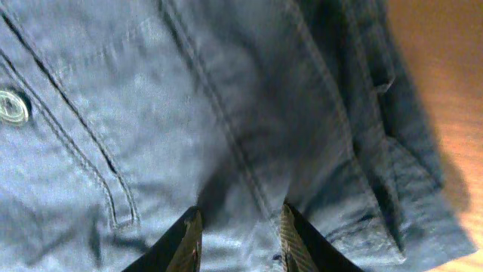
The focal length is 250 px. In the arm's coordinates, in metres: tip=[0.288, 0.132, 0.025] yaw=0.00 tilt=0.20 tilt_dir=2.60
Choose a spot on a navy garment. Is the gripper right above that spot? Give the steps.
Navy garment: pixel (230, 106)
Spot straight below the gripper: (246, 198)
Gap right in the picture: about -0.007 m
Gap up in the picture: about 0.042 m
Picture right, in the arm's axes = (cos(yaw), sin(yaw)) = (cos(0.00), sin(0.00)) = (1.000, 0.000)
Picture up, in the arm's axes = (-sin(yaw), cos(yaw)) = (0.000, 1.000)
Move = gap right * picture right + gap up * picture up = -0.007 * (1.000, 0.000) + 0.042 * (0.000, 1.000) = (-0.007, 0.042) m
Goal = tip + move = (0.288, 0.132) + (-0.007, 0.042) = (0.281, 0.174) m
Length of the move = sqrt((-0.007)^2 + 0.042^2) = 0.043 m
Lined up (within 0.02 m)? 0.043 >= 0.02, so no
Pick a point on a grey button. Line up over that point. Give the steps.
Grey button: pixel (13, 103)
Spot straight below the gripper: (246, 198)
Gap right in the picture: about -0.106 m
Gap up in the picture: about 0.041 m
Picture right, in the arm's axes = (cos(yaw), sin(yaw)) = (cos(0.00), sin(0.00)) = (1.000, 0.000)
Picture up, in the arm's axes = (-sin(yaw), cos(yaw)) = (0.000, 1.000)
Move = gap right * picture right + gap up * picture up = -0.106 * (1.000, 0.000) + 0.041 * (0.000, 1.000) = (-0.106, 0.041) m
Goal = tip + move = (0.288, 0.132) + (-0.106, 0.041) = (0.182, 0.173) m
Length of the move = sqrt((-0.106)^2 + 0.041^2) = 0.114 m
Already lined up (within 0.02 m)? 0.114 >= 0.02, so no
